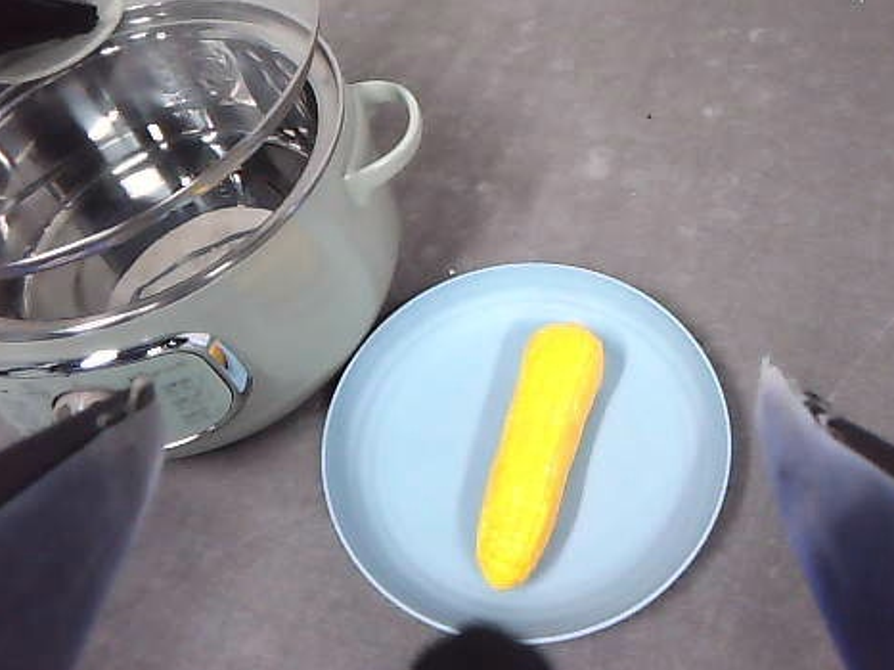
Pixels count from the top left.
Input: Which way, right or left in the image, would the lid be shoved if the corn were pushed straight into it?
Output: left
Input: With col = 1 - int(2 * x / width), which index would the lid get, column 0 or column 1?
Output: column 1
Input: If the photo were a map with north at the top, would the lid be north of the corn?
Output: yes
